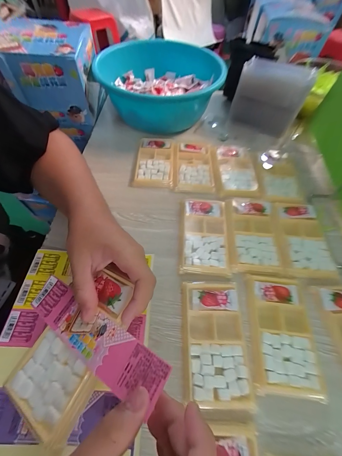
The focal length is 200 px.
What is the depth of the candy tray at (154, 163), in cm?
41.6
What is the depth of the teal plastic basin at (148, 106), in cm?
47.2
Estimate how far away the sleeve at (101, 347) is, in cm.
18.3
